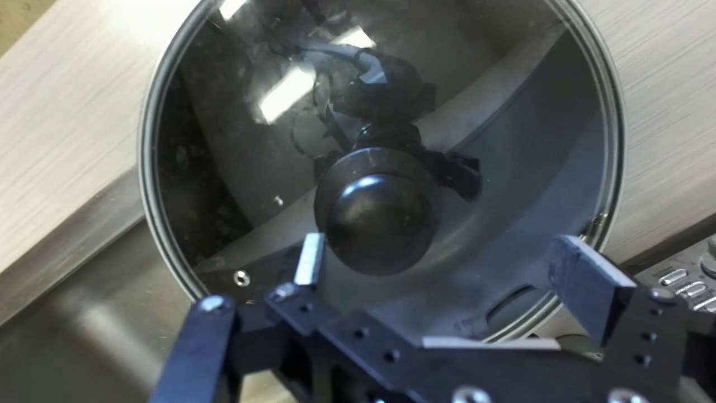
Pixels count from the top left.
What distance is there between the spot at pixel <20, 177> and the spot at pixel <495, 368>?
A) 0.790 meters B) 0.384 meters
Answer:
B
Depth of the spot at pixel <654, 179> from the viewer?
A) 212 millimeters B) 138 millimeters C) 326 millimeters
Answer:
C
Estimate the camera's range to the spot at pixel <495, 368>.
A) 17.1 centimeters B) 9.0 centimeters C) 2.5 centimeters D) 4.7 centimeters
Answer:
B
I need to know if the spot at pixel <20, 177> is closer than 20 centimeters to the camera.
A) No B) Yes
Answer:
A
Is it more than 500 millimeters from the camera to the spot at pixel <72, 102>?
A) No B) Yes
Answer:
A
